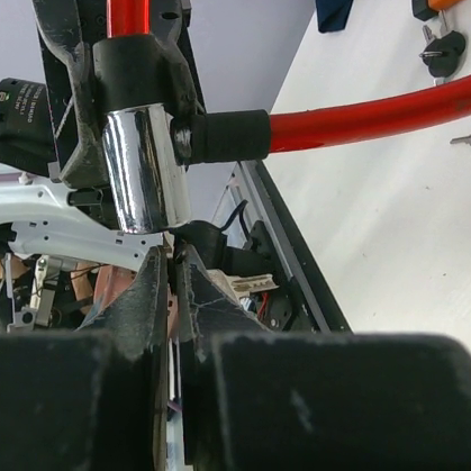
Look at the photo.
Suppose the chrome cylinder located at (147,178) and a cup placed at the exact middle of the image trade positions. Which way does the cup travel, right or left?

left

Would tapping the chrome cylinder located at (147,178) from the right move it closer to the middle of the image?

no

